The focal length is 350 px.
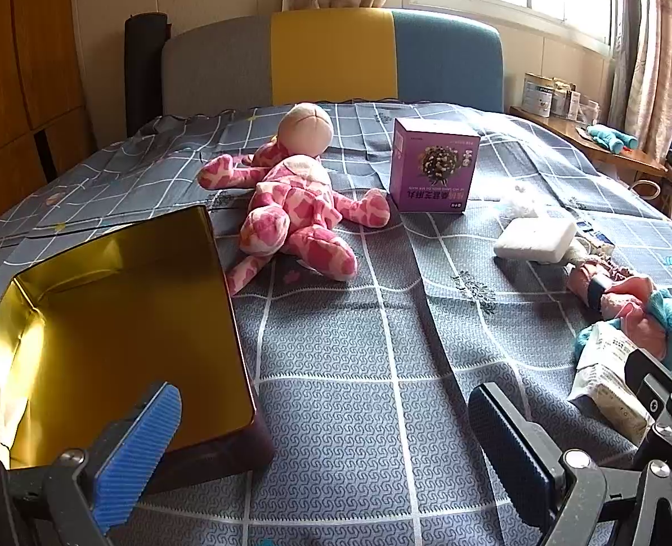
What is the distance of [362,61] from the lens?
35.60 inches

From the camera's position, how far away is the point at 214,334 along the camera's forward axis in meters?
0.284

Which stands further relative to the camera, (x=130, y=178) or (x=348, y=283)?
(x=130, y=178)

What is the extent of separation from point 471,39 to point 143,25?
112.3 centimetres

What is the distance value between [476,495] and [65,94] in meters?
1.633

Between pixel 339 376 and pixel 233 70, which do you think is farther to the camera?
pixel 233 70

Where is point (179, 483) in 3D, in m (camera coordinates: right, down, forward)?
(-0.098, 0.133, 0.173)

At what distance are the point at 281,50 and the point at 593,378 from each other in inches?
42.59

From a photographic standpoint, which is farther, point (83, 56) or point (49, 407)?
point (83, 56)

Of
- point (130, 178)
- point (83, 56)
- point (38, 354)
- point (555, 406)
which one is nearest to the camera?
point (555, 406)

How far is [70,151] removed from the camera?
100.9cm

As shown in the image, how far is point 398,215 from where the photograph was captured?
1.393ft

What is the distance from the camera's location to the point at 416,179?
0.430m

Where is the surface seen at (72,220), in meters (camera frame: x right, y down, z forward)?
(-0.480, -0.100, 0.495)

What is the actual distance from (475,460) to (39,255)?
2.090 feet

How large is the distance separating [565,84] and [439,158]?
134.5 cm

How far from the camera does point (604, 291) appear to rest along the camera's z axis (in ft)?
0.901

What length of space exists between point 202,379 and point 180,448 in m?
0.103

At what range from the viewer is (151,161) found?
0.687 meters

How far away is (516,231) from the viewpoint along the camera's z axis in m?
0.372

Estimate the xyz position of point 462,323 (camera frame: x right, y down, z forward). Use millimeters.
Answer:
(110, 44, 285)

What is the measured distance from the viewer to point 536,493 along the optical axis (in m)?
0.061

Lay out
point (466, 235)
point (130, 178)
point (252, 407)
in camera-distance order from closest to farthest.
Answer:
point (252, 407)
point (466, 235)
point (130, 178)
